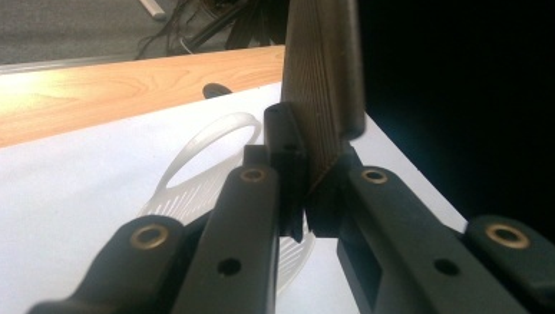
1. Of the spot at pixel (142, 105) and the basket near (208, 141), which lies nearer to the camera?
The basket near (208, 141)
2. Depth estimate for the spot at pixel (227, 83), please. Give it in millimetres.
465mm
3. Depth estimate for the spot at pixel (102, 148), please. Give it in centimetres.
28.8cm
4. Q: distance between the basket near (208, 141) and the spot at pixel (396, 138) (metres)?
0.526m
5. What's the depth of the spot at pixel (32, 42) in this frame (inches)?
42.7in
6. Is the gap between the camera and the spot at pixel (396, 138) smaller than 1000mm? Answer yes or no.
Yes
